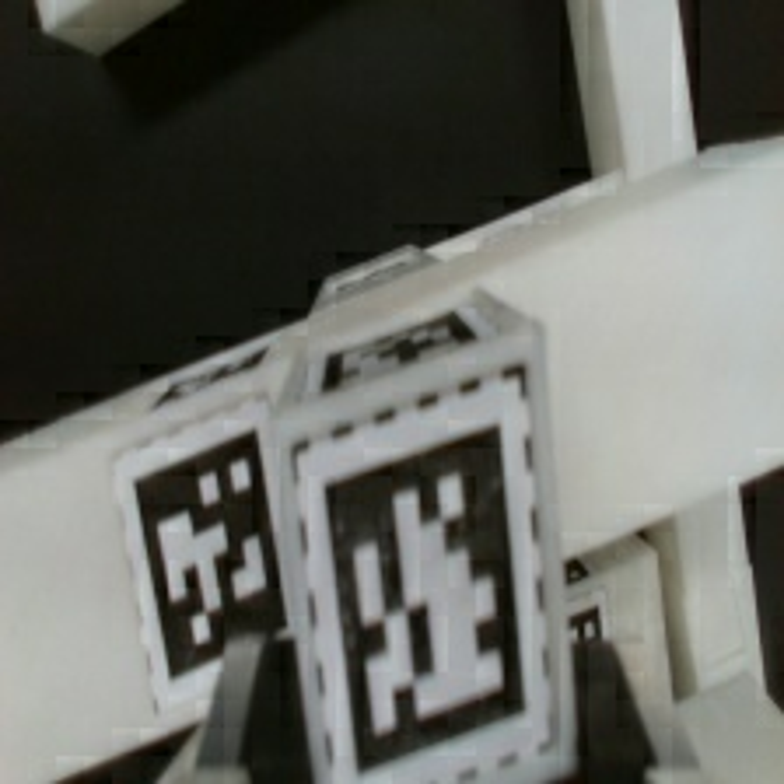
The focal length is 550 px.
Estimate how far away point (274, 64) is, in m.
0.182
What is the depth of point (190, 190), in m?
0.187
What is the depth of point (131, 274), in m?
0.190
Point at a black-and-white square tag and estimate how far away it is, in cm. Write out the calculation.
Location: (194, 502)
Endpoints: (136, 568), (273, 543)
Size in the image = √((273 − 136)² + (568 − 543)²) = 139 px
Physical size ≈ 2.6 cm
Depth = focal length × physical size ÷ size in the image = 550 × 2.6 ÷ 139 = 10.3 cm
